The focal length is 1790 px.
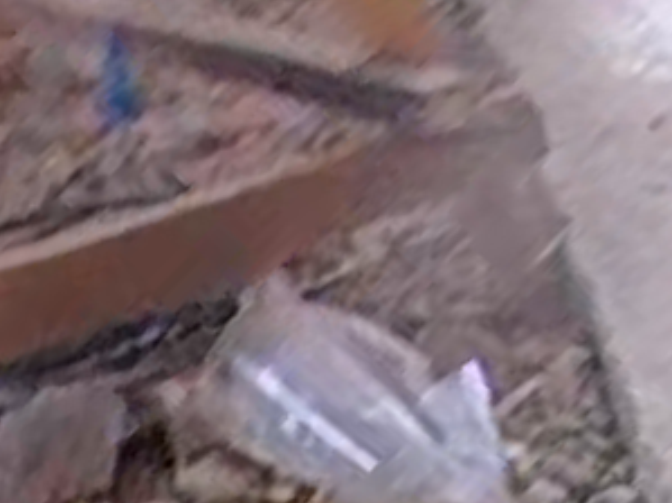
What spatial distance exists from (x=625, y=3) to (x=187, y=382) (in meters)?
1.003

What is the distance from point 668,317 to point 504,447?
0.786 ft

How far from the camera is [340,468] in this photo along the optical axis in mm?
1153

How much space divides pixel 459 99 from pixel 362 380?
0.242 m

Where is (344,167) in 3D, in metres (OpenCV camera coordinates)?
(0.007, -0.068, 1.447)

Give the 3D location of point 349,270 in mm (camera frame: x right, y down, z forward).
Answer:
(11, 16, 1505)

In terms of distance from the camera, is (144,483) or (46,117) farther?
(46,117)

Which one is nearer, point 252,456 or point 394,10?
point 252,456

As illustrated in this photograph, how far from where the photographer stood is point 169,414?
1233 mm

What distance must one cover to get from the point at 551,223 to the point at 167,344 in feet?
1.045

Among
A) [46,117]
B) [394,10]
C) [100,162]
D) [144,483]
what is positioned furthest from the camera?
[46,117]

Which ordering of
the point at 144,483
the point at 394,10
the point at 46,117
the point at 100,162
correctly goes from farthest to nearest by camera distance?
the point at 46,117 > the point at 100,162 > the point at 394,10 > the point at 144,483

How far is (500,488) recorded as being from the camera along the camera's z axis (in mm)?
1146

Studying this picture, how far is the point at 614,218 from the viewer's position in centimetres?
146.2

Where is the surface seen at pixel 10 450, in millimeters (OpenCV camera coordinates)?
(-222, 136, 1220)

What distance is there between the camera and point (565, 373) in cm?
127.2

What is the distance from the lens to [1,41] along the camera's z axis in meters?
2.090

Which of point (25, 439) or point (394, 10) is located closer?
point (25, 439)

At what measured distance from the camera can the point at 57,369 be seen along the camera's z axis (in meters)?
1.276

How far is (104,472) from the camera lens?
1.198 metres

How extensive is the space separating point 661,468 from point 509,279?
0.330 metres

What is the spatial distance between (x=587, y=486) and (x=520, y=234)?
324 mm

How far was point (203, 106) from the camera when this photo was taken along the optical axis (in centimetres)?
192.2
